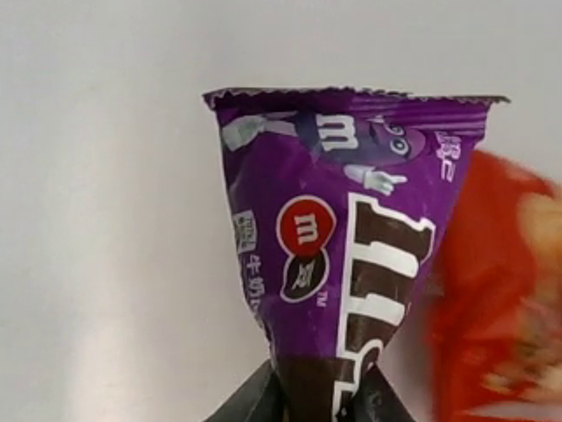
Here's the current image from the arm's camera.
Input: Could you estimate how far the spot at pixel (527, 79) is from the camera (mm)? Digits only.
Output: 526
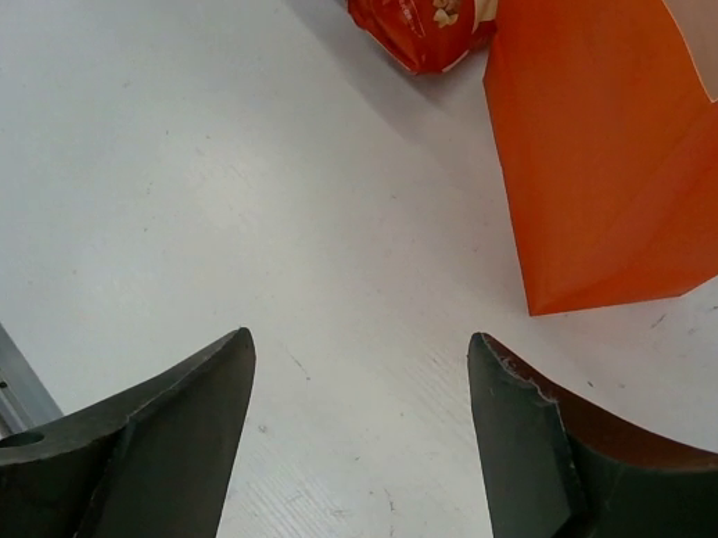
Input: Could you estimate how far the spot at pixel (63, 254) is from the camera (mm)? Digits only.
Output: 455
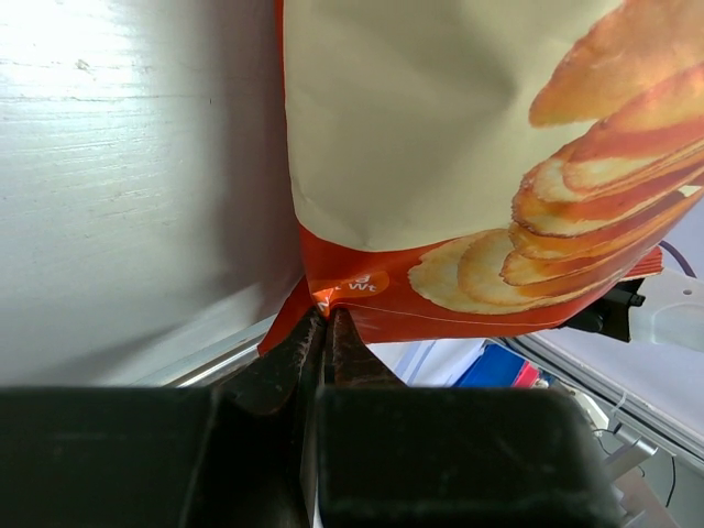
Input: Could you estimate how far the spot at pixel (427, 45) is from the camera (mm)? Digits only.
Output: 80
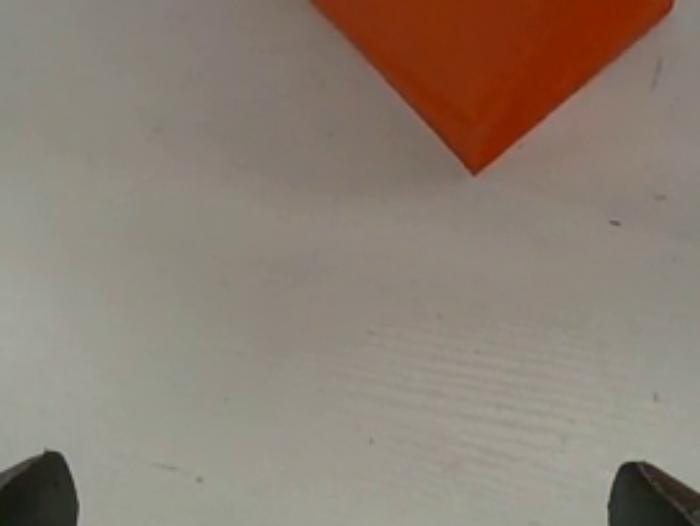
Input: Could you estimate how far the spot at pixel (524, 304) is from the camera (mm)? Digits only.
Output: 413
